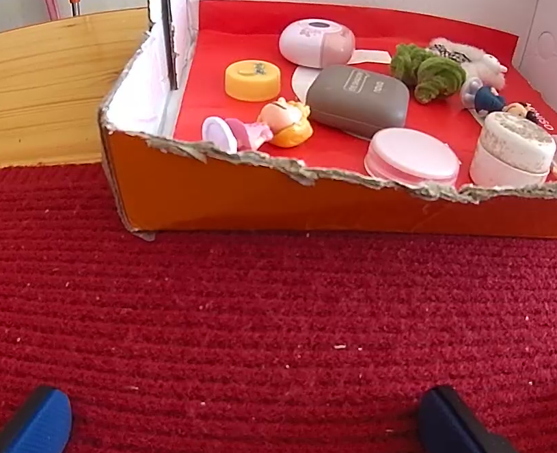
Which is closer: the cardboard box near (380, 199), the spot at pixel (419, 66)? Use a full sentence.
Measured from the camera, the closer of the cardboard box near (380, 199) and the spot at pixel (419, 66) is the cardboard box near (380, 199).
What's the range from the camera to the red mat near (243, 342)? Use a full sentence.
Judging by eye, the red mat near (243, 342) is 4.7 inches from the camera.
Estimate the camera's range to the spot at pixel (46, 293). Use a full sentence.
In camera coordinates, the spot at pixel (46, 293) has a depth of 4.9 inches.
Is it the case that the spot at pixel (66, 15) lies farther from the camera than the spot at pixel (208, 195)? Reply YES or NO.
YES.
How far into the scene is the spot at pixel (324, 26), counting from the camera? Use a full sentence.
The range from the camera to the spot at pixel (324, 26) is 9.5 inches.
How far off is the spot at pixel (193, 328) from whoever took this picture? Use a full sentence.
In camera coordinates, the spot at pixel (193, 328) has a depth of 4.7 inches.
